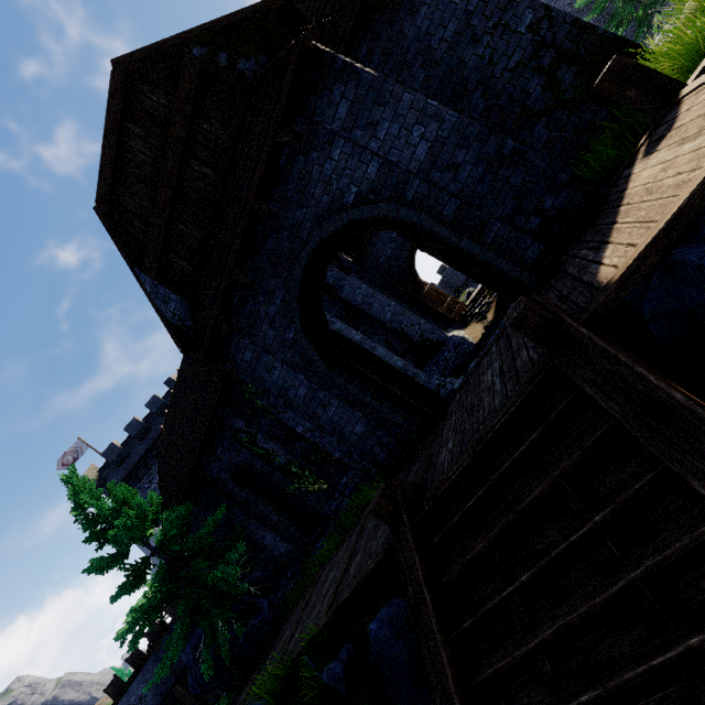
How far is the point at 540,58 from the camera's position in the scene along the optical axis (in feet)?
23.2

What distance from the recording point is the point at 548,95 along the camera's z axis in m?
7.21

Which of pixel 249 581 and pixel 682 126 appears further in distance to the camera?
pixel 249 581

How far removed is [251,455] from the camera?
13195mm

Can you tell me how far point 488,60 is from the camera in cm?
736

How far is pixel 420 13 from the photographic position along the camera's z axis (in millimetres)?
7496

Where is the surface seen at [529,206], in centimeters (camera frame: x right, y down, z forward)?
(268, -221, 534)

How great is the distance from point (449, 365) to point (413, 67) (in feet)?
32.8

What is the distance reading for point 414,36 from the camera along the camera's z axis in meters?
7.65

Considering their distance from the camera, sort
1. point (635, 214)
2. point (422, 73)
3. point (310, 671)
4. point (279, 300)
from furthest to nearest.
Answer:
point (422, 73), point (279, 300), point (310, 671), point (635, 214)

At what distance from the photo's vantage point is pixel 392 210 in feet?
19.0

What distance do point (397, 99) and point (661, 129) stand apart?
3.56 meters

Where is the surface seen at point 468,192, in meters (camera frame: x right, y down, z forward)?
(1.83, -2.52, 5.54)

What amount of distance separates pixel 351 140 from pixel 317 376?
4.45 m

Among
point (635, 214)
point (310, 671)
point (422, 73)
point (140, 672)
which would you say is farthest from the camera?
point (140, 672)

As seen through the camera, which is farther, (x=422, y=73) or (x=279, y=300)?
(x=422, y=73)

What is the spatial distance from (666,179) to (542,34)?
5.86m

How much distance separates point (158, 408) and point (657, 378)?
116 feet

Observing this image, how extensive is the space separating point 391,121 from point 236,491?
536 inches

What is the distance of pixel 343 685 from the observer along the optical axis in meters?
4.21

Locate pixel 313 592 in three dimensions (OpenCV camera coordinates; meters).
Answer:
(-1.00, 6.14, 9.03)

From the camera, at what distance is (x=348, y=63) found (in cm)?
554

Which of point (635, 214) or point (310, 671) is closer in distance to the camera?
point (635, 214)
